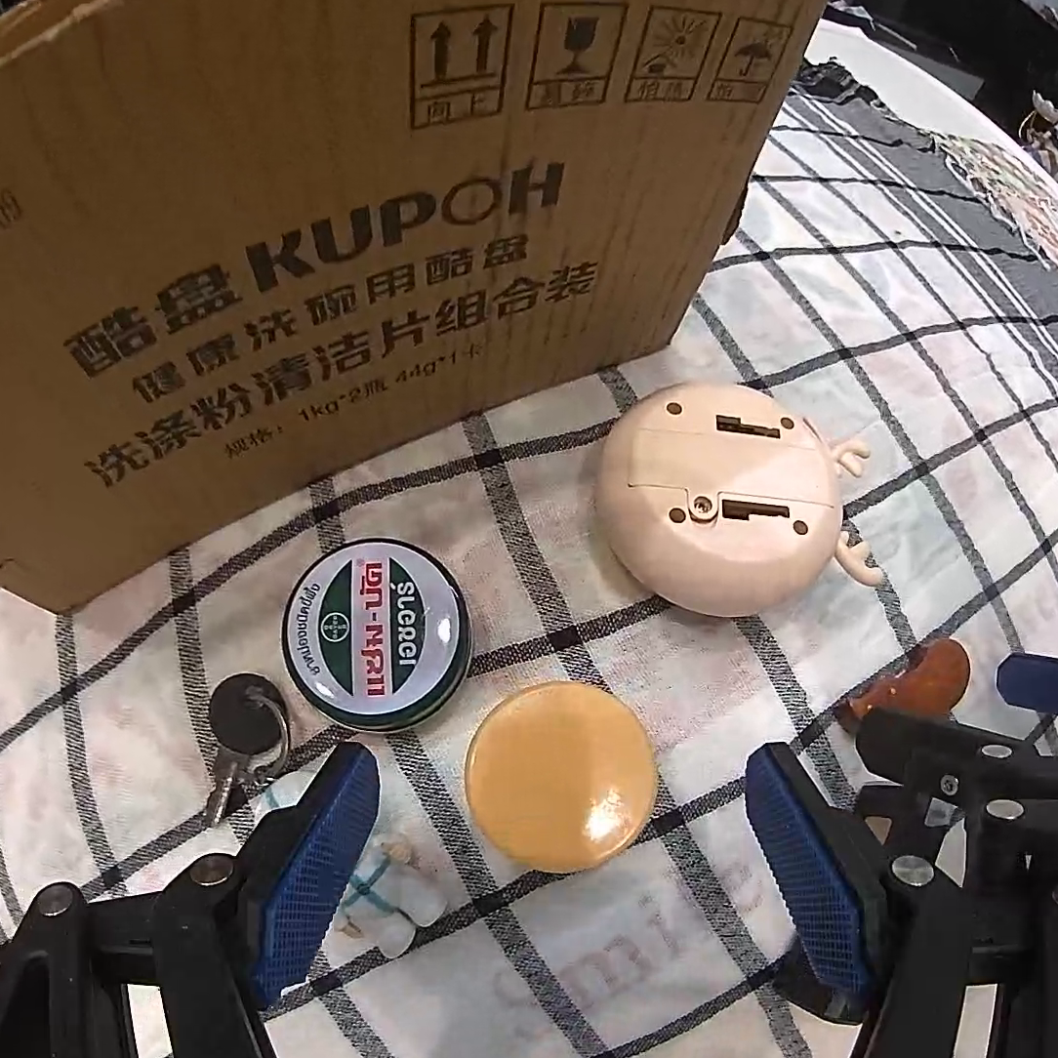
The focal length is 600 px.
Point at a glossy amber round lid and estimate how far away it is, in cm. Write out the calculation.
Position in the image: (559, 766)
Edges: (478, 825), (641, 728)
Span in pixels = √((641 − 478)² + (825 − 728)²) = 190 px
Real span ≈ 3.9 cm
Distance from the camera = focal length × real span / span in pixels = 600 × 3.9 / 190 = 12.3 cm
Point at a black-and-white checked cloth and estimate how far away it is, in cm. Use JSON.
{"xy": [592, 1035], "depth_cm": 13.2}
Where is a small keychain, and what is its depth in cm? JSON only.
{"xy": [251, 722], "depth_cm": 14.1}
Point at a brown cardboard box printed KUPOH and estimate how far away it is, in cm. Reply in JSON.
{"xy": [234, 216], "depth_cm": 7.3}
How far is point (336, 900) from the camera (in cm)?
9.0
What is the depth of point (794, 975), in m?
0.135
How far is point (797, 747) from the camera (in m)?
0.164
